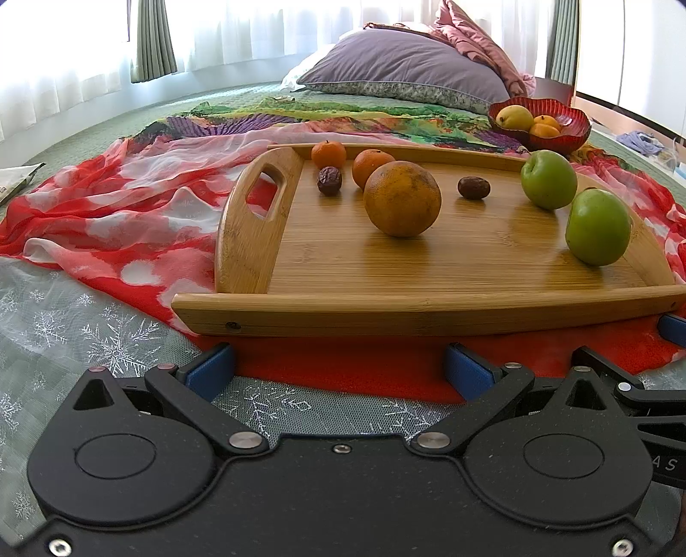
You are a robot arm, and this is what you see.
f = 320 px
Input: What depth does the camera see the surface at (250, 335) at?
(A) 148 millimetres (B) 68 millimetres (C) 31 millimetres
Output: (A)
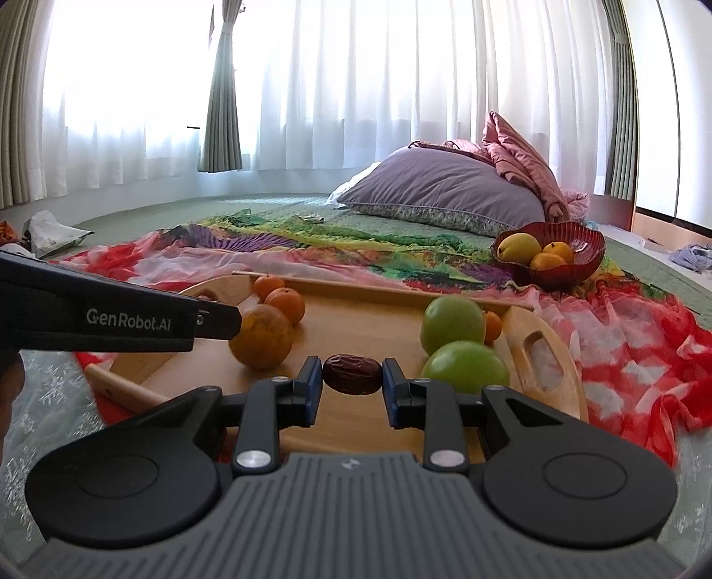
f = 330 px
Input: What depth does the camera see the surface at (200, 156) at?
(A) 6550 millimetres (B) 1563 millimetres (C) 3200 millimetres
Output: (B)
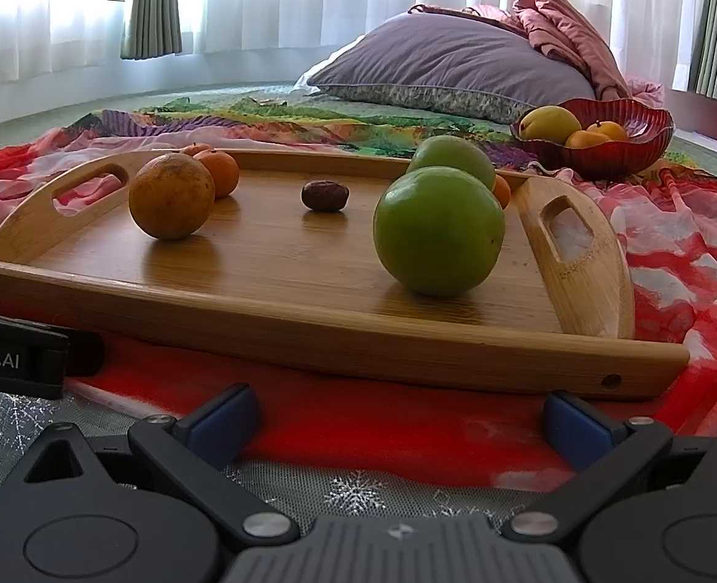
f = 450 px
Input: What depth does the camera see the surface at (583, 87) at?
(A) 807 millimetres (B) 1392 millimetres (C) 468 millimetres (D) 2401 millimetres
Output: (A)
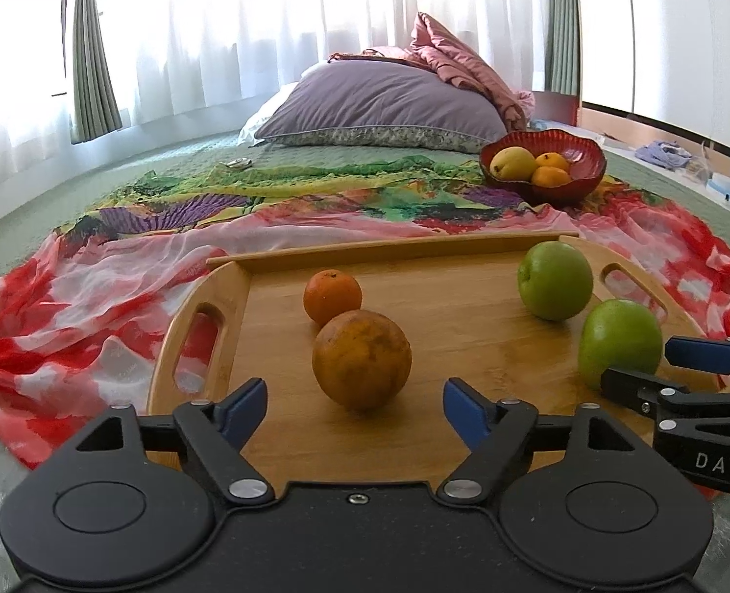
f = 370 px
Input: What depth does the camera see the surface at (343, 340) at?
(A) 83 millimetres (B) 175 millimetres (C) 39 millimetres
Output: (B)
